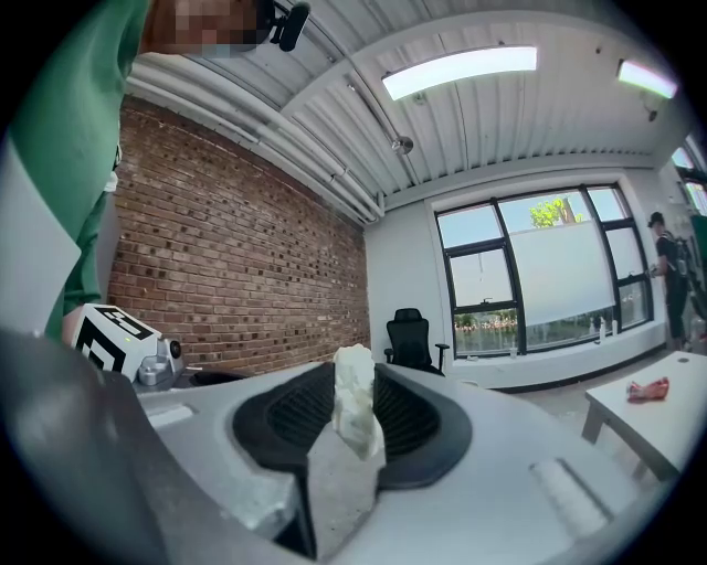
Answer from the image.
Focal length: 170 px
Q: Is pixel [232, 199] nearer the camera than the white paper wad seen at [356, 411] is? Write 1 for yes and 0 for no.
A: 0
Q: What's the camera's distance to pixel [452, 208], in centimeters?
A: 226.6 cm.
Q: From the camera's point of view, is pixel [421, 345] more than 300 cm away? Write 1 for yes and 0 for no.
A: 0
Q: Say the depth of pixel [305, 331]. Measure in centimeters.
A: 147.0 cm.
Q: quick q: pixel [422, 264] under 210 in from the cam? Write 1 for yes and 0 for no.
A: 1
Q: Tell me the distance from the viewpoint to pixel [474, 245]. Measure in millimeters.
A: 2044 mm.
